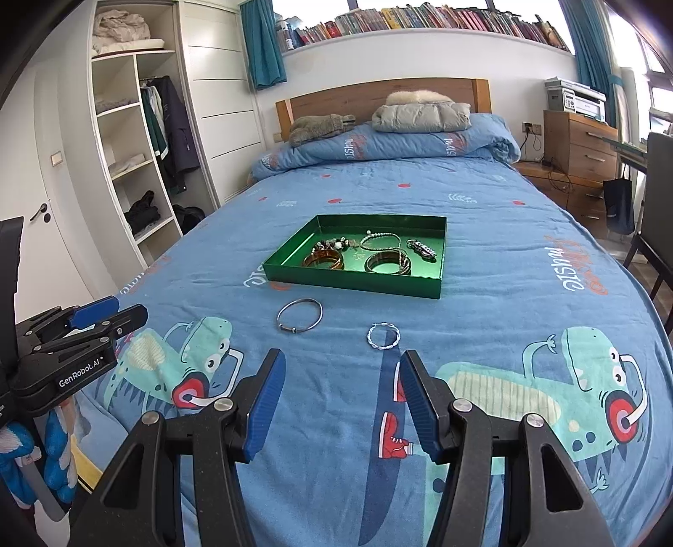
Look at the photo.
distance from camera to pixel (342, 298)?
Answer: 38.3 cm
distance from camera to pixel (284, 468)?
Answer: 20.3 cm
distance from camera to pixel (352, 264)?
Answer: 45.3 cm
distance from camera to pixel (470, 102)?
Answer: 126.6 cm
distance from camera to pixel (290, 432)?
Answer: 23.5 cm
